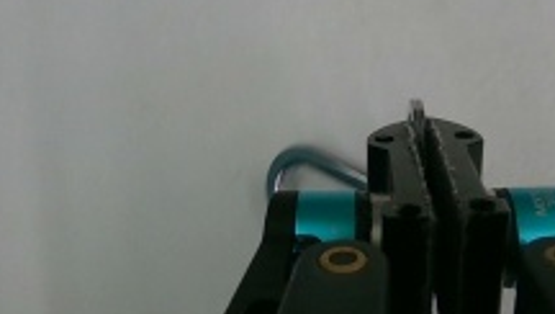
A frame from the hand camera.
Query: How far does the camera sit from the spot at (132,119)? In centimeters, please. Format: JSON
Result: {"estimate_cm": 15.6}
Query: how far away is the spot at (109,235) from the small silvery metal clip at (299,171)
In centimeters, please. Format: JSON
Result: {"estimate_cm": 5.0}
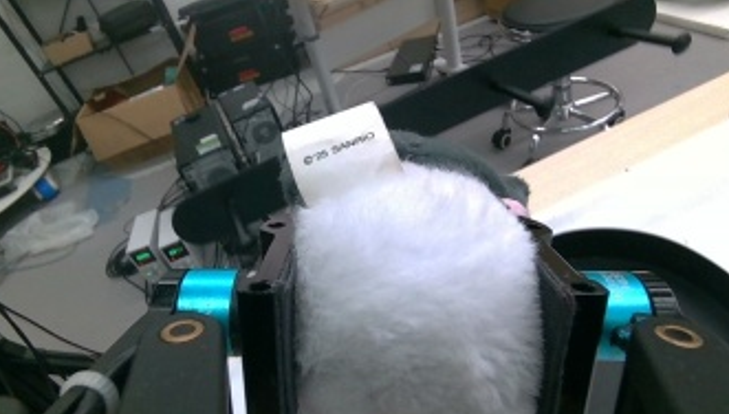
Query: How far does the camera sit from the spot at (474,265)? In centimeters, please. Format: JSON
Result: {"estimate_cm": 8.1}
Query: how far away is the fluffy white plush toy at (415,293) from the spot at (492,3)
In centimeters, please. Format: JSON
Result: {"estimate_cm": 263.6}
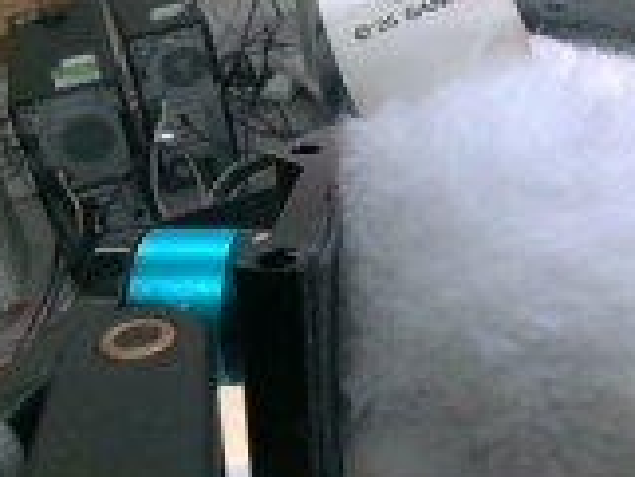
Query: How far does the camera sit from the white plush toy at (538,317)? In centimeters, please. Format: JSON
Result: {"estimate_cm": 7.6}
Query: how far away is the white plush toy at (538,317) from the spot at (325,344)
In centimeters, please. Format: JSON
Result: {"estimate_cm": 1.9}
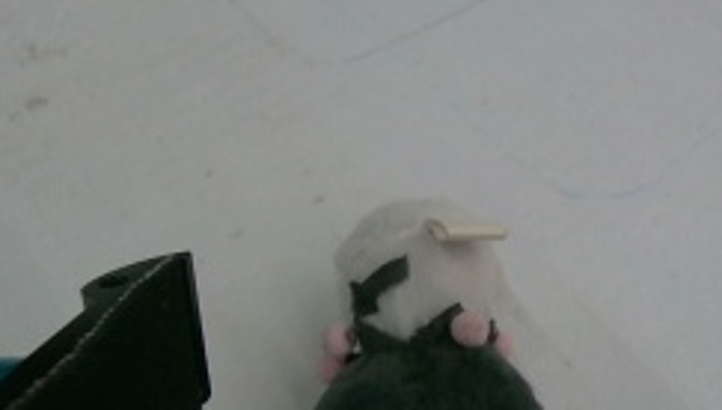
Query: How far does the camera sit from the spot at (554,158)? In centimeters, please. Format: JSON
Result: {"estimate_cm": 26.2}
Query: how far away is the spot at (649,304) from the spot at (283,200)
In centimeters, please. Format: JSON
Result: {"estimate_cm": 14.0}
